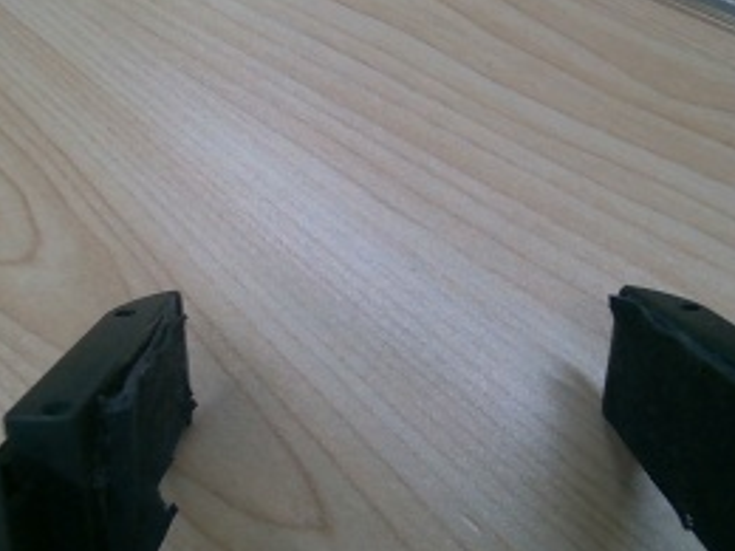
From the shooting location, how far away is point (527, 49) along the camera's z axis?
6.00 inches

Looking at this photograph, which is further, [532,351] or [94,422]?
[532,351]

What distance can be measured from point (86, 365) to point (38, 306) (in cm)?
5.4

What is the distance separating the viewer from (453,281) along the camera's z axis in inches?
4.65

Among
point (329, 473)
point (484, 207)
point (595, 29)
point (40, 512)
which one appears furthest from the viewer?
point (595, 29)

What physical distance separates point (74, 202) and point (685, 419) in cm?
11.6

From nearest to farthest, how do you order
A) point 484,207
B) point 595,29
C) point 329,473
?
point 329,473 < point 484,207 < point 595,29

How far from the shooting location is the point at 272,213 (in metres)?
0.125

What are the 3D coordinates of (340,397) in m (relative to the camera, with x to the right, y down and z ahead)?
(-0.005, 0.021, 0.106)

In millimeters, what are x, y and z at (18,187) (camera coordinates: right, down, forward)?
(-73, -18, 126)

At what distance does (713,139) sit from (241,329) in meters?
0.111

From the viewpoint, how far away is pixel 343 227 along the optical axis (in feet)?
0.406

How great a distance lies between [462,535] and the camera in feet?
0.311

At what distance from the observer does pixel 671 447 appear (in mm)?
77

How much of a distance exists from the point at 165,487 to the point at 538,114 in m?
0.110

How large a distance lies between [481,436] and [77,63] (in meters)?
0.126

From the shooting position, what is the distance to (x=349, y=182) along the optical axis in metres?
0.130

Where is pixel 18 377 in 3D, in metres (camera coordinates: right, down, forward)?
(-0.061, 0.018, 0.105)

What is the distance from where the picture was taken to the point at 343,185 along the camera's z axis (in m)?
0.129

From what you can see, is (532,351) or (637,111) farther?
(637,111)

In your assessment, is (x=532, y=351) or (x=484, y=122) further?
(x=484, y=122)

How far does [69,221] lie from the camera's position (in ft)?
0.402
